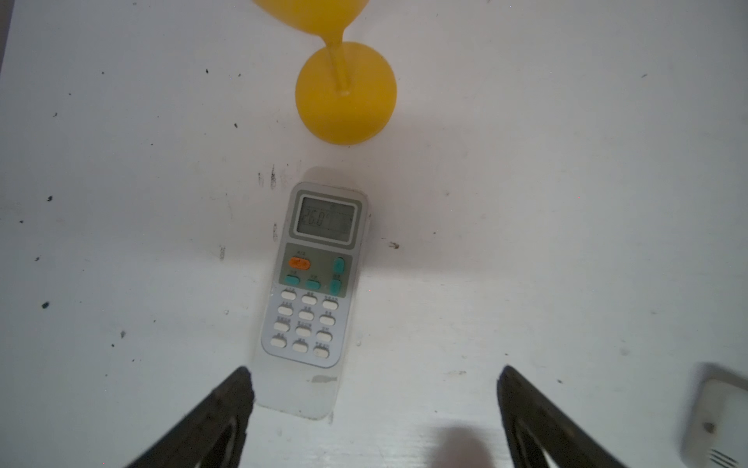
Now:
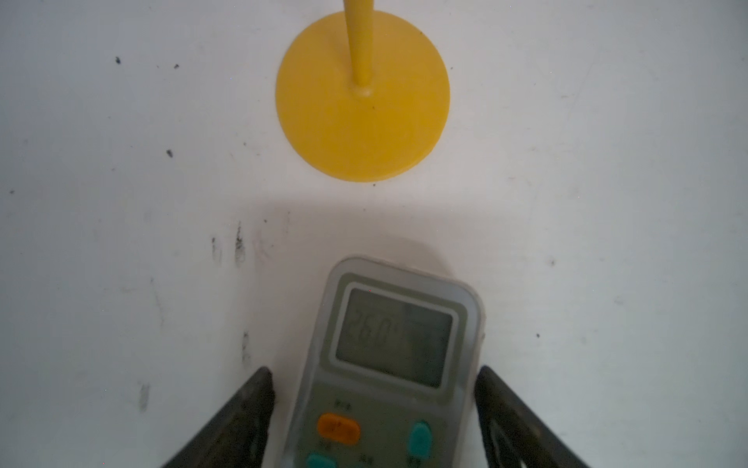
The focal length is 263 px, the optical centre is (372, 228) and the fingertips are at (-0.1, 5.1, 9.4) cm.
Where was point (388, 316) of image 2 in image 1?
[322, 210]
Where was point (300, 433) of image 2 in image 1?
[281, 266]
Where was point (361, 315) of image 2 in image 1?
[309, 211]
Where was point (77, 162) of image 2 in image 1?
[183, 128]
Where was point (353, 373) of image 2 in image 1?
[306, 238]
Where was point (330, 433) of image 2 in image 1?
[295, 265]
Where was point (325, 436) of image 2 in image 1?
[293, 266]
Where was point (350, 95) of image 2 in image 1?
[336, 94]
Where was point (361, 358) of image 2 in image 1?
[310, 231]
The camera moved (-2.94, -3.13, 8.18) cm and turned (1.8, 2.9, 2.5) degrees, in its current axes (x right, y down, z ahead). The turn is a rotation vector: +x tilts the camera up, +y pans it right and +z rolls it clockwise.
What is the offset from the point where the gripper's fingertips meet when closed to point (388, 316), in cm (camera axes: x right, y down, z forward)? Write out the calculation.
Same point in image 1: (322, 210)
Lens distortion: small
Corrected for the turn = (322, 210) rotated by (-1.8, -2.9, -2.5) degrees = (308, 221)
Disparity in y = 221 - 316 = -95 px
Pixels from centre = 221 - 228 = -7 px
Depth = (focal length · move down - pixels from centre · move ahead) / disparity = (263 · (-3.13) - (-7) · 8.18) / (-95) = (-823.19 - (-57.26)) / (-95) = -765.93 / (-95) = 8.1 cm
Right of the camera ≈ 0.5 cm
Down from the camera ≈ 2.5 cm
Offset = (right, down, depth) - fingertips = (0.5, 2.5, 8.1) - (-0.1, 5.1, 9.4) = (0.6, -2.6, -1.3) cm
Between the fingers? no
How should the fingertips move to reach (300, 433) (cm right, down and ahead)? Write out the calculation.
Same point in image 1: (281, 266)
Lens distortion: small
Corrected for the turn = (281, 266) rotated by (-1.8, -2.9, -2.5) degrees = (267, 280)
Disparity in y = 280 - 433 = -153 px
Pixels from centre = 280 - 228 = 52 px
Depth = (focal length · move down - pixels from centre · move ahead) / disparity = (263 · (-3.13) - 52 · 8.18) / (-153) = (-823.19 - 425.36) / (-153) = -1248.55 / (-153) = 8.2 cm
Right of the camera ≈ -2.2 cm
Down from the camera ≈ 6.0 cm
Offset = (right, down, depth) - fingertips = (-2.2, 6.0, 8.2) - (-0.1, 5.1, 9.4) = (-2.1, 0.9, -1.2) cm
Between the fingers? maybe
